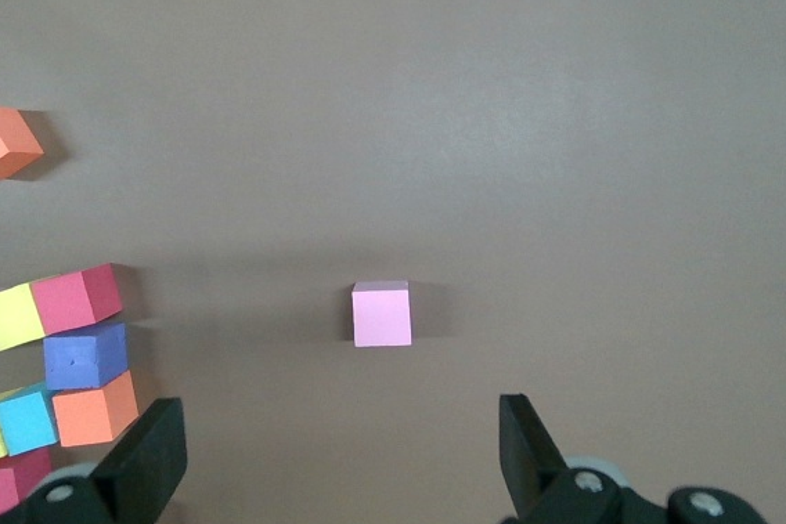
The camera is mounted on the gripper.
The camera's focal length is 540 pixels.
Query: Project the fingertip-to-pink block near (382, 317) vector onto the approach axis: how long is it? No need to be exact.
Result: Something like 0.39 m.
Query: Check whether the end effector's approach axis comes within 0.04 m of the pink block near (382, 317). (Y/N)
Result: N.
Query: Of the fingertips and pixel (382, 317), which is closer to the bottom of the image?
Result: The fingertips are closer to the bottom edge than pixel (382, 317).
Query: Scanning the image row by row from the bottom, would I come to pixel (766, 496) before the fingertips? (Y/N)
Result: Y.
